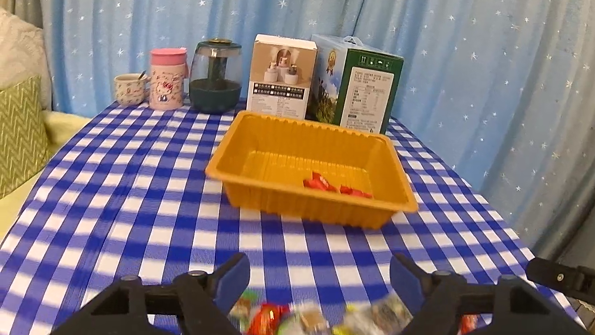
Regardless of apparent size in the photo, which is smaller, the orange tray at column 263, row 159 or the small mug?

small mug

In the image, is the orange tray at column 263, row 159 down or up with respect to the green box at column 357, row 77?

down

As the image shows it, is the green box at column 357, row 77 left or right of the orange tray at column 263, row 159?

right

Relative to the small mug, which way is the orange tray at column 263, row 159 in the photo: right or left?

right

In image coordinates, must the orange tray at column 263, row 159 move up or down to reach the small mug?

up

